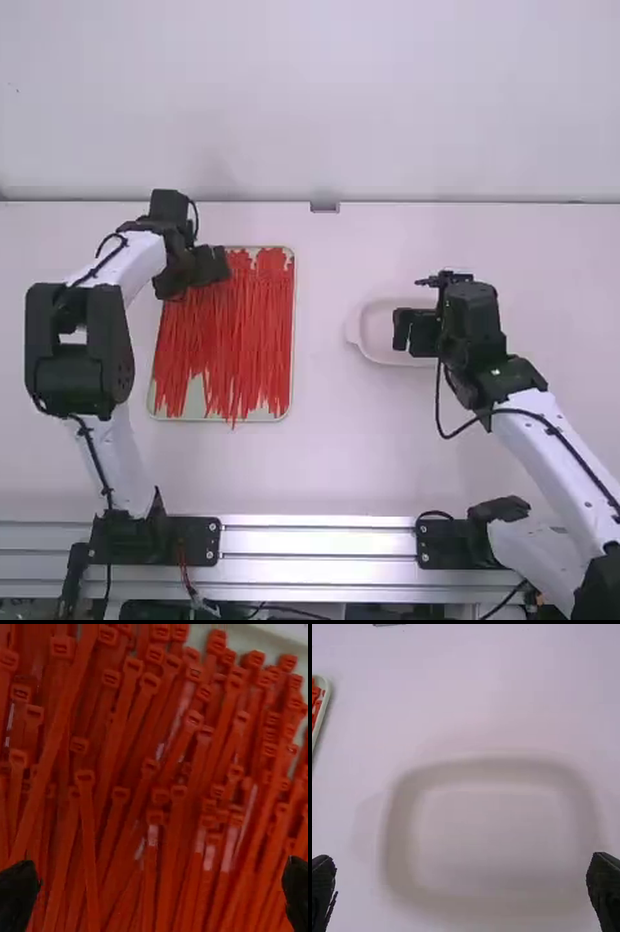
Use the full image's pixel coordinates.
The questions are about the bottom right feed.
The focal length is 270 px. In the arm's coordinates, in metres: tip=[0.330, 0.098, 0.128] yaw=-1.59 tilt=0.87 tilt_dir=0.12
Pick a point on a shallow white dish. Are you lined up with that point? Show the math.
Shallow white dish: at (491, 830)
Where the gripper would land if lowered vertically: (494, 880)
Gap right in the image ~ 0.000 m
Gap up in the image ~ 0.045 m
Image right, in the arm's axes = (cos(yaw), sin(yaw)) = (cos(-1.59), sin(-1.59)) = (-0.019, -1.000)
Image up, in the arm's axes = (-sin(yaw), cos(yaw)) = (1.000, -0.019)
Move = gap right * image right + gap up * image up = 0.000 * (-0.019, -1.000) + 0.045 * (1.000, -0.019) = (0.045, -0.001) m
Target = tip + move = (0.330, 0.098) + (0.045, -0.001) = (0.375, 0.097) m
Distance to move = sqrt(0.045**2 + (-0.001)**2) = 0.045 m
Lined up (within 0.02 m)? 0.045 >= 0.02, so no
